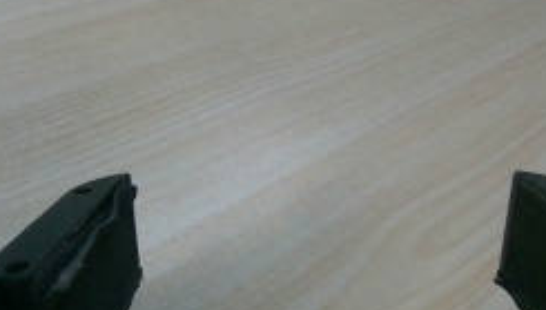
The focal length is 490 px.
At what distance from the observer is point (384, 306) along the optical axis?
144 millimetres

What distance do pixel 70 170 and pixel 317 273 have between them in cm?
7.6

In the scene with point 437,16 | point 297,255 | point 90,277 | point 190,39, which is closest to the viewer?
point 90,277

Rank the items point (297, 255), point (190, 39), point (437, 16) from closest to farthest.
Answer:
point (297, 255) < point (190, 39) < point (437, 16)

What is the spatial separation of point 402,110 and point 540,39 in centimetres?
11.4

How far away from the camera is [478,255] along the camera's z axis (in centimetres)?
16.4

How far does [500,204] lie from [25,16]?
0.584 feet

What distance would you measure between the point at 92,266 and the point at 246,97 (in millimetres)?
101

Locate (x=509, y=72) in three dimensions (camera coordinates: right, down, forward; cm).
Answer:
(11.1, -3.9, 22.4)

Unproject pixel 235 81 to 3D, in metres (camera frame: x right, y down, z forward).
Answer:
(-0.013, -0.026, 0.170)

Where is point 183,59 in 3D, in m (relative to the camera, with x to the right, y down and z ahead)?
(-0.031, -0.033, 0.168)

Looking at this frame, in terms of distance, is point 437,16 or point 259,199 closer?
point 259,199

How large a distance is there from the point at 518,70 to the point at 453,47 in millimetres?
36

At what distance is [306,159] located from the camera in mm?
163

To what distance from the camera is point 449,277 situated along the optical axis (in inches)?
6.14

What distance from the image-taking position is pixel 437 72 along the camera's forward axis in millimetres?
208

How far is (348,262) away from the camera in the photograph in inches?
5.81

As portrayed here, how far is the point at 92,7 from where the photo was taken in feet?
0.549

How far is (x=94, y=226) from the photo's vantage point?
7.9cm

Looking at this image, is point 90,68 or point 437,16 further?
point 437,16

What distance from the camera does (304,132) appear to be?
168mm

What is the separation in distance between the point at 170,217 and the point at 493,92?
15.4cm
